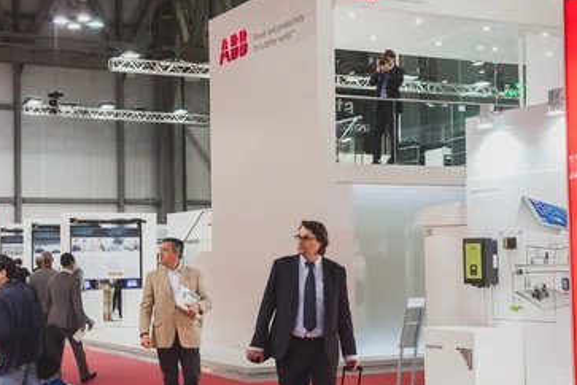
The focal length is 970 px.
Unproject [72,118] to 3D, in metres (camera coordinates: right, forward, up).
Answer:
(-5.17, 23.03, 1.77)

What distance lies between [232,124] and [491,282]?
527 cm

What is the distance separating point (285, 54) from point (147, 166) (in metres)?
13.7

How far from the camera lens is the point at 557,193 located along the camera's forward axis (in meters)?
7.68

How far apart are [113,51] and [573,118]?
18070 millimetres

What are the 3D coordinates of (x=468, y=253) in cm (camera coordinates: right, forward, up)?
(149, 808, -51)

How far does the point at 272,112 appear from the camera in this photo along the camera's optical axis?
11414 mm

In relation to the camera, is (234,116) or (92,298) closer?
(234,116)

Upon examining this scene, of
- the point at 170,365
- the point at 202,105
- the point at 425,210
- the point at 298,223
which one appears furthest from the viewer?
the point at 202,105

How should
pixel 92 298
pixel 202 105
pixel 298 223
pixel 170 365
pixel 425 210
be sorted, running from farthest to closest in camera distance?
pixel 202 105
pixel 92 298
pixel 298 223
pixel 425 210
pixel 170 365

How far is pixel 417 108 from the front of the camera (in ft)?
38.3

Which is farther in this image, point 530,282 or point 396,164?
point 396,164

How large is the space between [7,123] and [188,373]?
17.2 metres

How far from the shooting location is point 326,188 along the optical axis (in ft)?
34.6

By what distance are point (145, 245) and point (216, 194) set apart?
5.03m

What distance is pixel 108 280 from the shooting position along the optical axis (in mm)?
16941

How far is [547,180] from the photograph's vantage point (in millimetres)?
7742

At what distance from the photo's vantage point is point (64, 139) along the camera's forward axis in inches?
924

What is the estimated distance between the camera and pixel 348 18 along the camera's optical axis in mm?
11205

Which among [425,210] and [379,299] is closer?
[425,210]

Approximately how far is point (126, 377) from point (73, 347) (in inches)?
32.1

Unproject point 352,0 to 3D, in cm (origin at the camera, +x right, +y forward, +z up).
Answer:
(70, 1082, 212)

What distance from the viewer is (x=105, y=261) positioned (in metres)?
16.9
